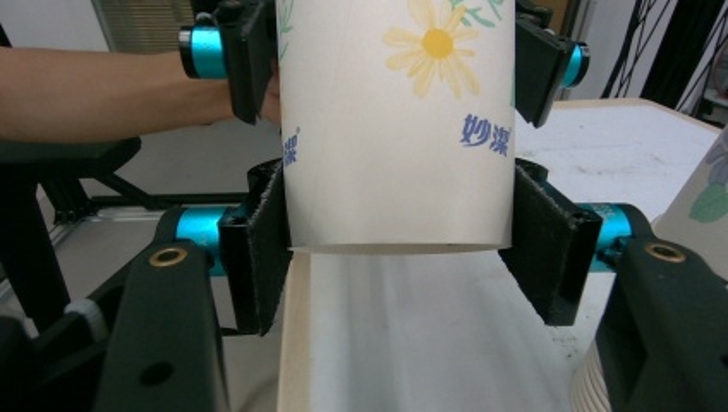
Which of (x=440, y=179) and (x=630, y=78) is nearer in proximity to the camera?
(x=440, y=179)

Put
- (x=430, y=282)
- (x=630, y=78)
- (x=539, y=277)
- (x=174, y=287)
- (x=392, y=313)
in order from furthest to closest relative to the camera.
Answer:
1. (x=630, y=78)
2. (x=430, y=282)
3. (x=392, y=313)
4. (x=539, y=277)
5. (x=174, y=287)

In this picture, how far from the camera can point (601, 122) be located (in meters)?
0.498

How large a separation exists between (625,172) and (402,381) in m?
0.335

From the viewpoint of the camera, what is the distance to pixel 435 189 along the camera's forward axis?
7.8 cm

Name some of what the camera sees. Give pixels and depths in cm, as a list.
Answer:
- daisy-printed wall (399, 129): 7.7 cm

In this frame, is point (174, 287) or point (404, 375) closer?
point (174, 287)

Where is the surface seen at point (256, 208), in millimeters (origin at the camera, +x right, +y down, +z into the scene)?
(-22, 1, 77)

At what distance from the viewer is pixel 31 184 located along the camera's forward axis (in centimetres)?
37.2

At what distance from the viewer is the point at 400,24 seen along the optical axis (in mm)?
77

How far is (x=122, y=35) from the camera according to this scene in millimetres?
2145

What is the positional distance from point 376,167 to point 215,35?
0.231ft

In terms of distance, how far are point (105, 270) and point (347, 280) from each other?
1191 millimetres

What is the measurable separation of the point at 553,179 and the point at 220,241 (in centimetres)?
37.2

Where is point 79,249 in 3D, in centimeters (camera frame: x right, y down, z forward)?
(-94.2, 14.7, 122.9)

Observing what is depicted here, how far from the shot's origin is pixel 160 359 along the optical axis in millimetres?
50

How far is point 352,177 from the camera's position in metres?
0.079

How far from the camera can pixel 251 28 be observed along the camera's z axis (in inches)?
4.37
